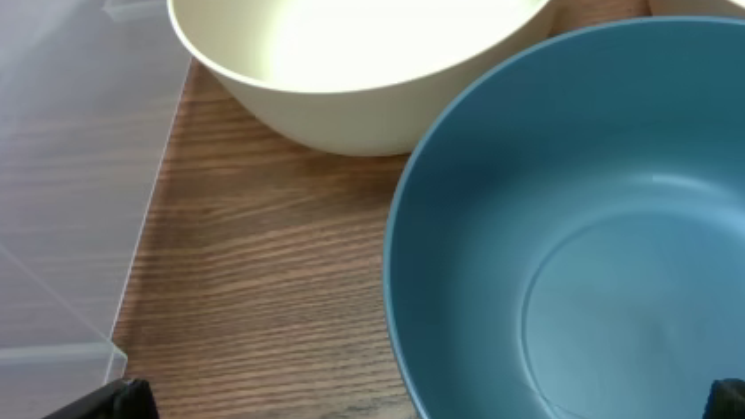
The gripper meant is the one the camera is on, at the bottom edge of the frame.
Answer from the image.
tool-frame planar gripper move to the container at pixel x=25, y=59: 11.7 cm to the left, 3.9 cm up.
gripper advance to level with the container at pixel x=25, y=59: 9.8 cm.
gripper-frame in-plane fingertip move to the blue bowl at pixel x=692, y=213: 10.1 cm to the right, 2.2 cm down.
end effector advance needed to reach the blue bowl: 12.3 cm.
